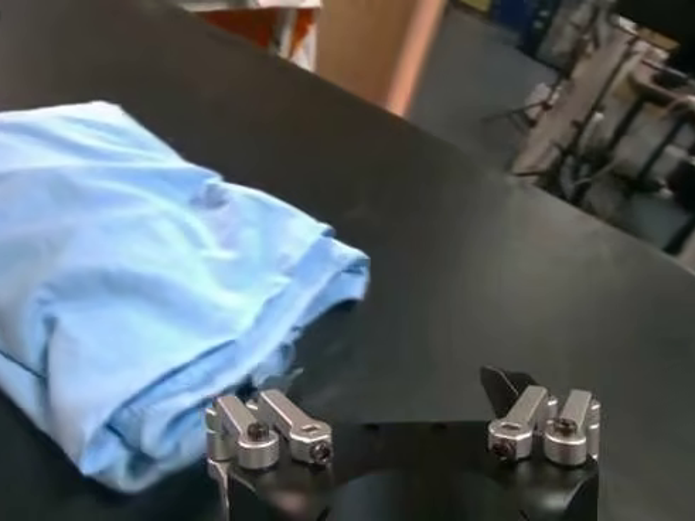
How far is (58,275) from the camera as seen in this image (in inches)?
9.29

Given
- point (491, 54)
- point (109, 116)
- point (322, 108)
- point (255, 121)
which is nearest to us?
point (109, 116)

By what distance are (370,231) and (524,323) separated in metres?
0.15

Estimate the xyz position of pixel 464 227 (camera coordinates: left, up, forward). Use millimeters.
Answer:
(-116, 33, 453)

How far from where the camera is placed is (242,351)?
0.799 feet

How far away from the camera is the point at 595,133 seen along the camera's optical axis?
214.8cm

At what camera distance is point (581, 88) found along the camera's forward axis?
234.3cm

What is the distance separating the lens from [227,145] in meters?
0.45

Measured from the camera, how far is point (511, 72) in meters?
4.45

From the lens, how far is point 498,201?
0.51m

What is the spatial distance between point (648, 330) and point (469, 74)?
13.273 ft

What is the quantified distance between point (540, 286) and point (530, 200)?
0.540 feet

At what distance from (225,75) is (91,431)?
0.47 meters

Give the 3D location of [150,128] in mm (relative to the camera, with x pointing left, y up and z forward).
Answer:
(179, 121, 435)

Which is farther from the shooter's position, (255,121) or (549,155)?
(549,155)

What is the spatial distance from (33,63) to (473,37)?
18.114 feet

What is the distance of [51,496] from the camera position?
0.656ft

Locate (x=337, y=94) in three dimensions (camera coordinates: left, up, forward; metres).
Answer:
(0.012, 0.220, 0.621)

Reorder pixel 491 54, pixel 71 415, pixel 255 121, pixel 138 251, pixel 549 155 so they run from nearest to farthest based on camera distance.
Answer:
pixel 71 415 → pixel 138 251 → pixel 255 121 → pixel 549 155 → pixel 491 54

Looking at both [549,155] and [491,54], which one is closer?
[549,155]

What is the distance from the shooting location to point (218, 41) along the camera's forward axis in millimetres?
641

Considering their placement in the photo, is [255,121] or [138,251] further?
[255,121]

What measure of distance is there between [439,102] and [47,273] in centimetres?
331.3
